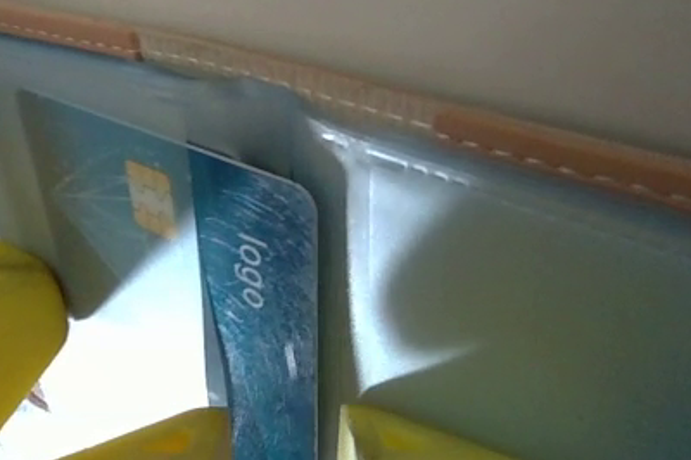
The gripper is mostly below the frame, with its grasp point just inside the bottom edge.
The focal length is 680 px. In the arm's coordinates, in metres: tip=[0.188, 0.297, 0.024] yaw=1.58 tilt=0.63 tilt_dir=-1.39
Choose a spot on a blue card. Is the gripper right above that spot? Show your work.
Blue card: at (246, 282)
Spot straight below the gripper: (304, 418)
Error right in the image: about -0.010 m
Error up in the image: about 0.020 m
Image right, in the arm's axes = (cos(yaw), sin(yaw)) = (cos(1.58), sin(1.58)) = (-0.009, 1.000)
Image up, in the arm's axes = (-sin(yaw), cos(yaw)) = (-1.000, -0.009)
Move = error right * image right + error up * image up = -0.010 * (-0.009, 1.000) + 0.020 * (-1.000, -0.009) = (-0.020, -0.010) m
Target = tip + move = (0.188, 0.297) + (-0.020, -0.010) = (0.168, 0.287) m
Distance to move = sqrt((-0.020)^2 + (-0.010)^2) = 0.022 m
Lined up (within 0.02 m)? 0.022 >= 0.02, so no
